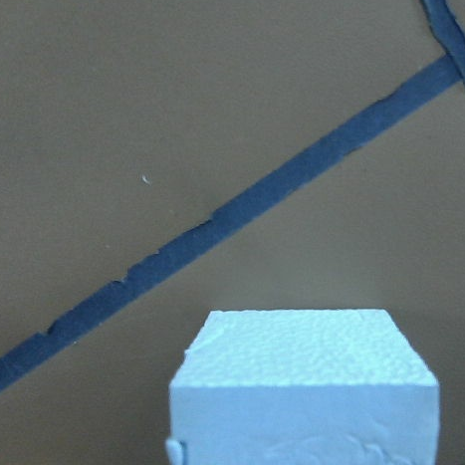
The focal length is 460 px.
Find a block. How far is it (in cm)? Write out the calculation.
Pixel: (274, 387)
Edges: (170, 387), (438, 387)
Apparent span = 438 - 170 = 268 px
True span ≈ 5.8 cm
Depth = focal length · true span / apparent span = 460 · 5.8 / 268 = 10.0 cm
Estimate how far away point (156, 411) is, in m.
0.16
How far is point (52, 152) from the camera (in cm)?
14.9
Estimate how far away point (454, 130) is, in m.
0.15
